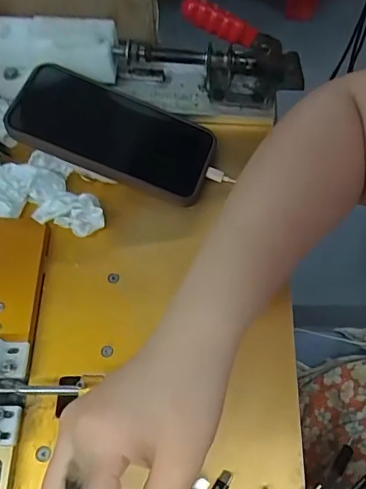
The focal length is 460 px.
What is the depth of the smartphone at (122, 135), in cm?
38.4
